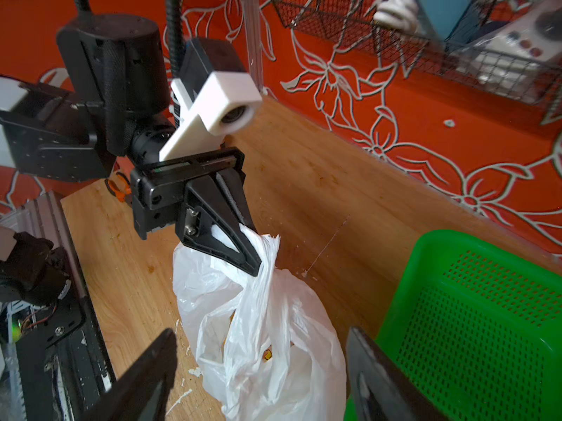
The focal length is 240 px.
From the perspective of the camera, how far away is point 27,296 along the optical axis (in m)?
0.373

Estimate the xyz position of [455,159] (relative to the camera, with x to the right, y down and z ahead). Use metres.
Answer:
(0.375, -0.105, 0.543)

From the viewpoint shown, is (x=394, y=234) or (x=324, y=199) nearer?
(x=394, y=234)

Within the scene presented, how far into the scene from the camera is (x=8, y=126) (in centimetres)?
17.5

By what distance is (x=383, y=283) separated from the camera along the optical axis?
17.81 inches

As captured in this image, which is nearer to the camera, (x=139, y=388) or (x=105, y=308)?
(x=139, y=388)

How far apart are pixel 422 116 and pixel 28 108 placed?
0.649m

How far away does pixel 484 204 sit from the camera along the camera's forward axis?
1.793ft

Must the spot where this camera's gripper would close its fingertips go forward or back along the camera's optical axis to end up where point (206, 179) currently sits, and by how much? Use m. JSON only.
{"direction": "forward", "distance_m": 0.075}

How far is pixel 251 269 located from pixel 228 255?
0.023m

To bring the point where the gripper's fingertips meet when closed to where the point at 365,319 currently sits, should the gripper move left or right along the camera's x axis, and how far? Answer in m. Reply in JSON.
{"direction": "right", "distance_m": 0.148}

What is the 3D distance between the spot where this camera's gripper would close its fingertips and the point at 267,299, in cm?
5.2

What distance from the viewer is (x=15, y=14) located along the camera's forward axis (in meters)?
0.404

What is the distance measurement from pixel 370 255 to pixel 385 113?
1.108ft

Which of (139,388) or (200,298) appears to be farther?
(200,298)

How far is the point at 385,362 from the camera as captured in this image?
0.078 m

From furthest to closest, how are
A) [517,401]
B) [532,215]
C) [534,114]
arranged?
[532,215]
[534,114]
[517,401]

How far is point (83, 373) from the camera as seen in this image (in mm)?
367

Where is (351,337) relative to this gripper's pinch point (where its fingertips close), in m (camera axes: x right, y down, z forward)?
(0.035, -0.001, 0.002)

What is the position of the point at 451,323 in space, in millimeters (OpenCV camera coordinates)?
(275, 171, 413)

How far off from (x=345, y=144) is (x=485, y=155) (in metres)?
0.299

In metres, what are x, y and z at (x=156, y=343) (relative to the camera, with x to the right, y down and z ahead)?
(-0.044, 0.044, 0.081)

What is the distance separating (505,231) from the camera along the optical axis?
51.8 centimetres

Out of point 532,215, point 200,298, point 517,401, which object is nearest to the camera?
point 200,298

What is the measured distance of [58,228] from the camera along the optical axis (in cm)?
52.7

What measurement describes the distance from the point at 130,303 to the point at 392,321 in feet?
1.465

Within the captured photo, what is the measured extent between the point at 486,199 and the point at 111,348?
2.560ft
